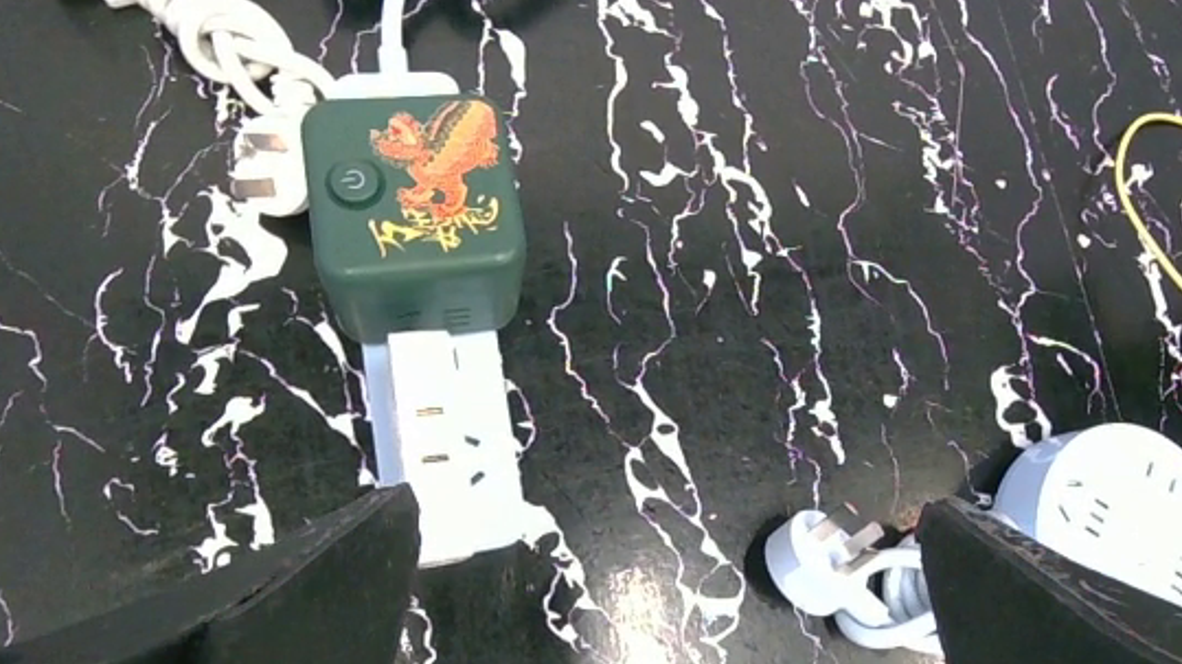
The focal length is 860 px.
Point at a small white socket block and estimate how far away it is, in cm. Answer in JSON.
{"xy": [452, 452], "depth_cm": 22.5}
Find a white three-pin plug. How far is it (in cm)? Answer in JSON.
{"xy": [825, 548], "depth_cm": 30.9}
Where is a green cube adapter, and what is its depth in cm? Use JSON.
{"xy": [411, 213], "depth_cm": 23.4}
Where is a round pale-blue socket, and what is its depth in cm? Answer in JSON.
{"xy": [1121, 518], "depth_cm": 33.5}
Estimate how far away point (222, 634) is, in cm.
8.5
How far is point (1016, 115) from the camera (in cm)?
41.0
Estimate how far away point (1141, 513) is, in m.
0.339
